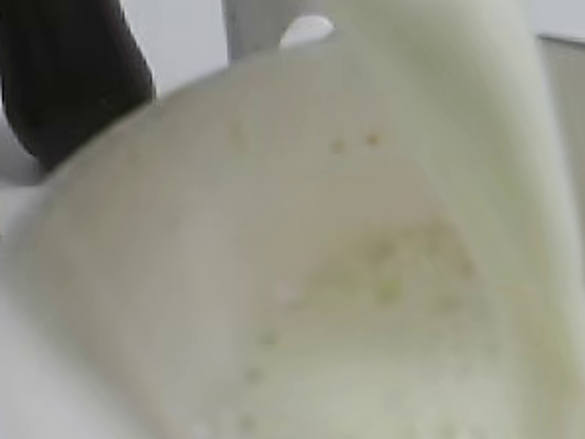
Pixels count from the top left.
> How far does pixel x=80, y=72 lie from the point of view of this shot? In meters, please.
0.413 metres
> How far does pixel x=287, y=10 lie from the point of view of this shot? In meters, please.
0.353 metres
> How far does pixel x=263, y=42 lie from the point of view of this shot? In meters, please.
0.370 metres
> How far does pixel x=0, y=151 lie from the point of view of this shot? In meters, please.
0.449 metres
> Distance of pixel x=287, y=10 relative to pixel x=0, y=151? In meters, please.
0.164 metres
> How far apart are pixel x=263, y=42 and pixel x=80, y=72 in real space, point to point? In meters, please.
0.087 metres
